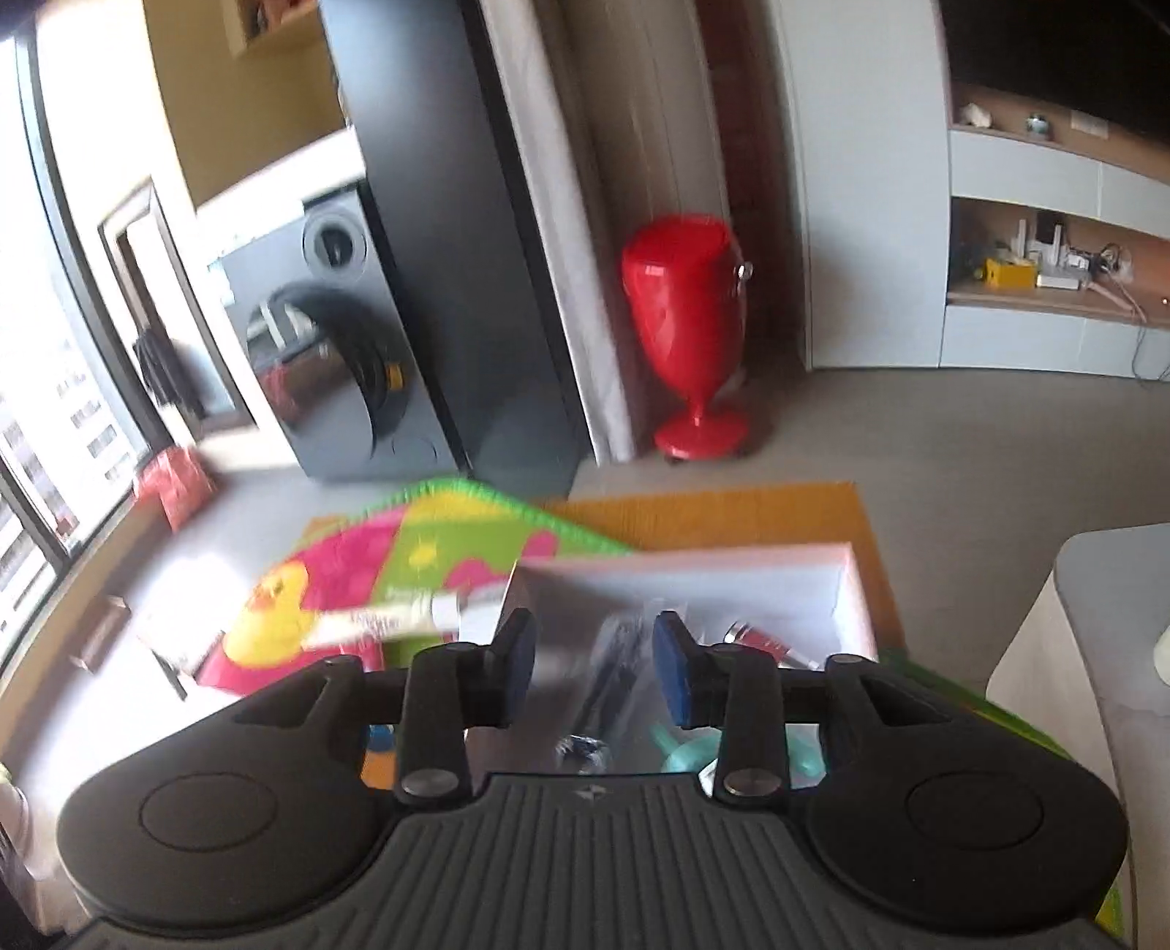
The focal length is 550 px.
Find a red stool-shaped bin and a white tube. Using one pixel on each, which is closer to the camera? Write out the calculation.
Red stool-shaped bin: pixel (692, 322), depth: about 104.9 cm
White tube: pixel (410, 614), depth: about 35.7 cm
Depths: 35.7 < 104.9
Answer: white tube
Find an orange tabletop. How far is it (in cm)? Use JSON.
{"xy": [732, 512], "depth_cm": 42.2}
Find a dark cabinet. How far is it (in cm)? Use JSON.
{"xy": [447, 242], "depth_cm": 105.2}
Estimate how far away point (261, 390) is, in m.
1.45
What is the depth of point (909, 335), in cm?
139.6
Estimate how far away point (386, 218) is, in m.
1.03
